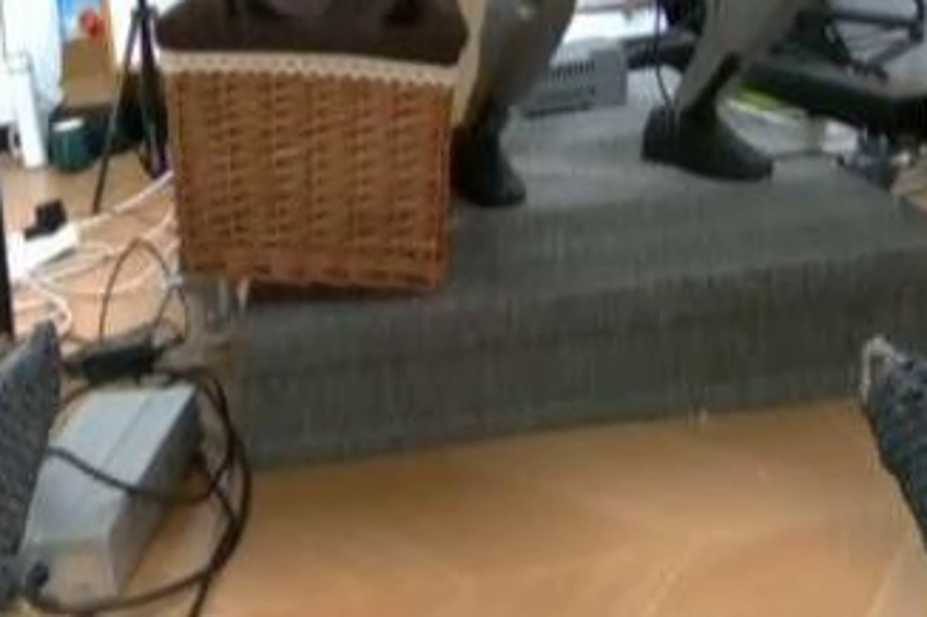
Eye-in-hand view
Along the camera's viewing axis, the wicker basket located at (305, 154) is 38 inches out.
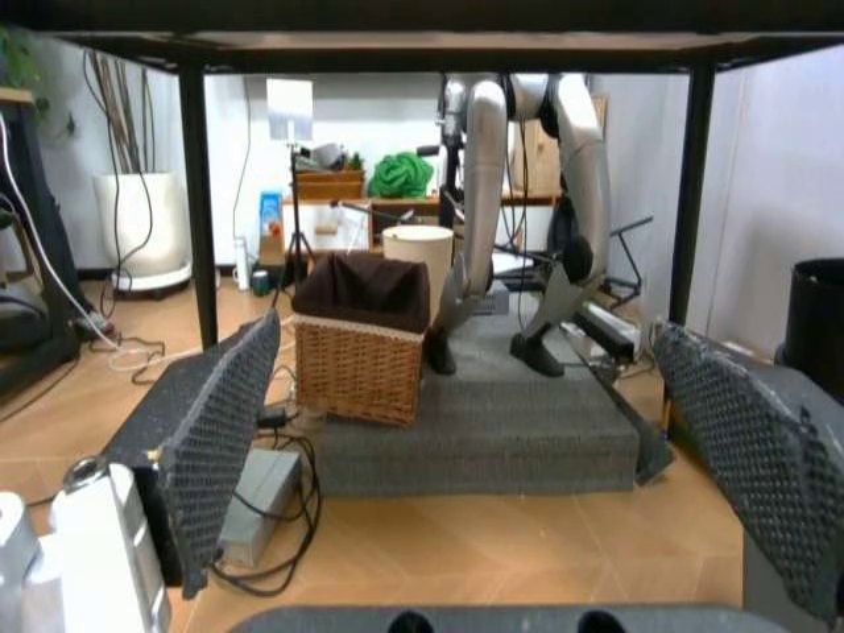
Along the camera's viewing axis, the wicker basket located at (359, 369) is 40 inches out.
